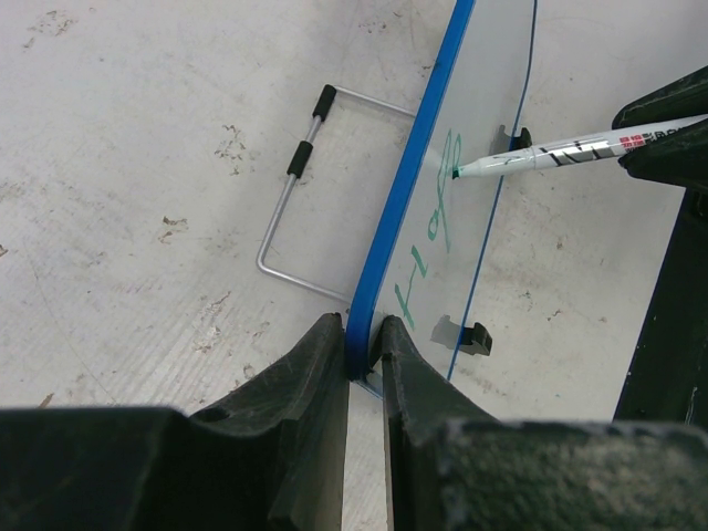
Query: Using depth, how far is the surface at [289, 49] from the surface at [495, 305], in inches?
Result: I'd say 9.9 inches.
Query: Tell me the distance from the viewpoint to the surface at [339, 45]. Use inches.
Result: Somewhere near 15.0 inches.
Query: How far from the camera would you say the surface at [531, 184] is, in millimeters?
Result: About 394 millimeters.
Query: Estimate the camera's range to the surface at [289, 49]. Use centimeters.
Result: The surface at [289, 49] sits about 36.9 centimeters away.
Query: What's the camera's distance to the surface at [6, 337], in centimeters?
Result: It's about 28.0 centimeters away.
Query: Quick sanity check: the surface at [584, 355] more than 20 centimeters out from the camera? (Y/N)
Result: Y.
